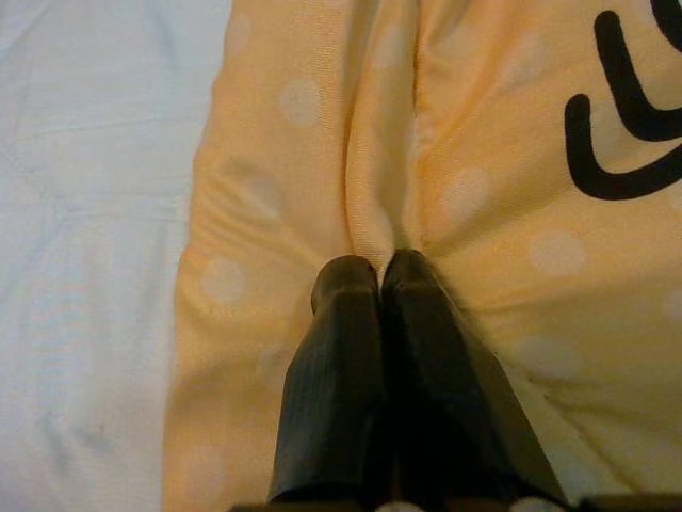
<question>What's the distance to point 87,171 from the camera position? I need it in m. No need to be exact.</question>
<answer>Maybe 0.16 m.</answer>
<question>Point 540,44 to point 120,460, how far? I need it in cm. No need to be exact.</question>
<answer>Close to 14 cm.</answer>
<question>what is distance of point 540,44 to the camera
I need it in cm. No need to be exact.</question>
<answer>10 cm from the camera.</answer>
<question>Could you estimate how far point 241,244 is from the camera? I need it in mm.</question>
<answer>Somewhere near 109 mm.</answer>
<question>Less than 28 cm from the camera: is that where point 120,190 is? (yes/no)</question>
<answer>yes</answer>
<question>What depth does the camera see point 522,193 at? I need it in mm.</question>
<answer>I'd estimate 96 mm.</answer>
